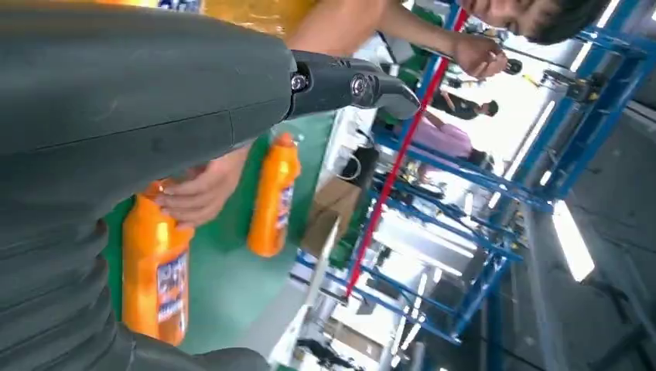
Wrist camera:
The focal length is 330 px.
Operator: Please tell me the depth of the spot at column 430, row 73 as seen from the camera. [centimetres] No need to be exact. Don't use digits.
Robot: two hundred thirty-six centimetres
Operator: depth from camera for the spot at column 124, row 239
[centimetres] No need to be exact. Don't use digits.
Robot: thirty-nine centimetres
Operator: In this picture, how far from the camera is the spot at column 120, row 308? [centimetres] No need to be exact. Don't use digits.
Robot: forty-six centimetres
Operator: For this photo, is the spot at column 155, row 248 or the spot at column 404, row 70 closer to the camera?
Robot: the spot at column 155, row 248
